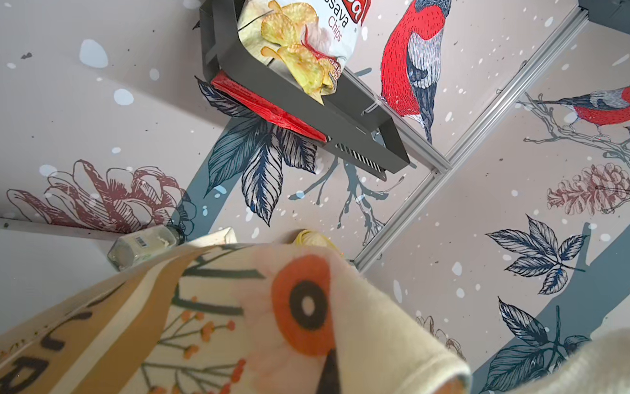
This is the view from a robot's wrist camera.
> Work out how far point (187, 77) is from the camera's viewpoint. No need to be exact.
494 mm
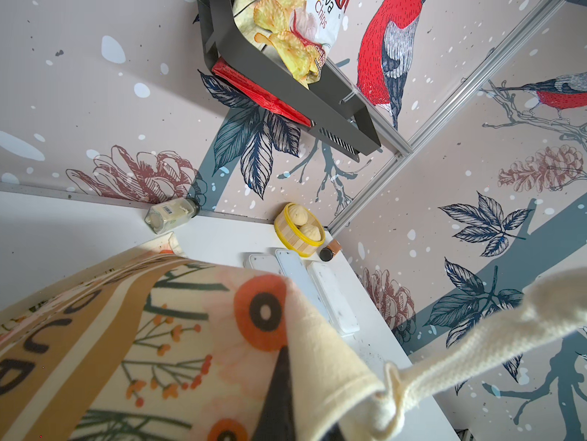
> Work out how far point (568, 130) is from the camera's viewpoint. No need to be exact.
638 mm
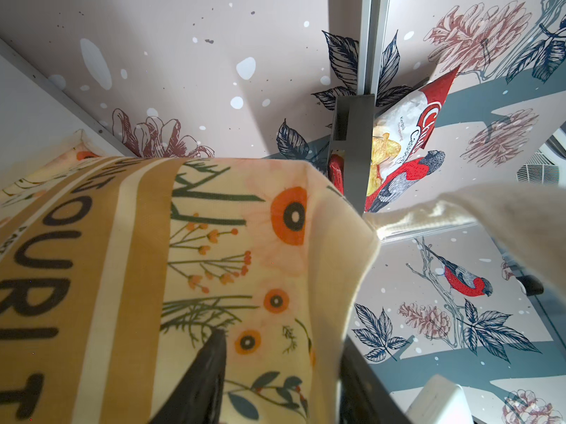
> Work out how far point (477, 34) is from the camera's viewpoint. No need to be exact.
382 mm
